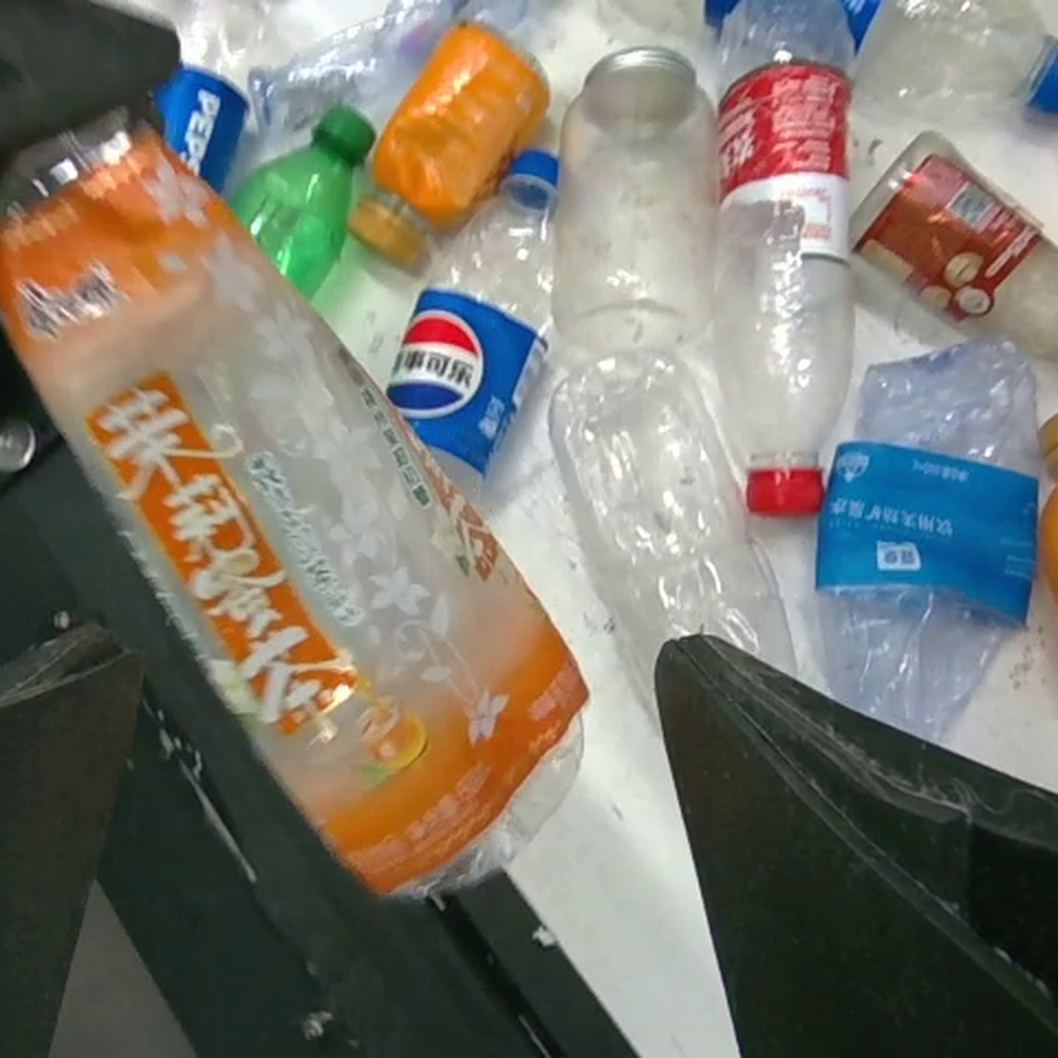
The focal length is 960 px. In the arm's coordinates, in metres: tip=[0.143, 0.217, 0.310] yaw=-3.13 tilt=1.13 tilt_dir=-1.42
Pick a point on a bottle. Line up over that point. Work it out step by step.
Bottle: at (362, 627)
Going straight down, the gripper lands at: (485, 682)
Offset right in the picture ~ -0.023 m
Offset up in the picture ~ 0.011 m
Picture right, in the arm's axes = (cos(yaw), sin(yaw)) = (cos(-3.13), sin(-3.13)) = (-1.000, -0.012)
Picture up, in the arm's axes = (-sin(yaw), cos(yaw)) = (0.012, -1.000)
Move = offset right * picture right + offset up * picture up = -0.023 * (-1.000, -0.012) + 0.011 * (0.012, -1.000) = (0.023, -0.011) m
Goal = tip + move = (0.143, 0.217) + (0.023, -0.011) = (0.166, 0.206) m
Length of the move = sqrt(0.023**2 + (-0.011)**2) = 0.025 m
Already lined up (within 0.02 m)? 0.025 >= 0.02, so no
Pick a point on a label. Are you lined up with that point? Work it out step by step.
Label: at (929, 516)
Going straight down, the gripper lands at: (485, 682)
Offset right in the picture ~ 0.147 m
Offset up in the picture ~ 0.080 m
Picture right, in the arm's axes = (cos(yaw), sin(yaw)) = (cos(-3.13), sin(-3.13)) = (-1.000, -0.012)
Picture up, in the arm's axes = (-sin(yaw), cos(yaw)) = (0.012, -1.000)
Move = offset right * picture right + offset up * picture up = 0.147 * (-1.000, -0.012) + 0.080 * (0.012, -1.000) = (-0.146, -0.082) m
Goal = tip + move = (0.143, 0.217) + (-0.146, -0.082) = (-0.003, 0.135) m
Length of the move = sqrt((-0.146)**2 + (-0.082)**2) = 0.167 m
Lined up (within 0.02 m)? 0.167 >= 0.02, so no
